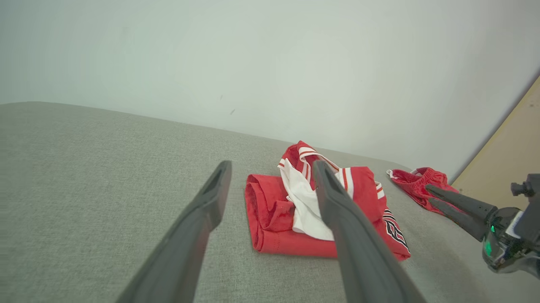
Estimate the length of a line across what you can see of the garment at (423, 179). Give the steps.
Real span ≈ 7.8 cm
Opposite edges: (412, 198), (431, 168)
Apparent span = sqrt((431 - 412)^2 + (198 - 168)^2) = 36 px
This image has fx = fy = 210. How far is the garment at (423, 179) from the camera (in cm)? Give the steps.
Distance from the camera = focal length * real span / apparent span = 210 * 7.8 / 36 = 45.5 cm
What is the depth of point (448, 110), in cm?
75.6
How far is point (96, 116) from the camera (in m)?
0.339
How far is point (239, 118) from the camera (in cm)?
57.7
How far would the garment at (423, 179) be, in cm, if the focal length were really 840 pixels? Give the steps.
Distance from the camera = focal length * real span / apparent span = 840 * 7.8 / 36 = 182.0 cm
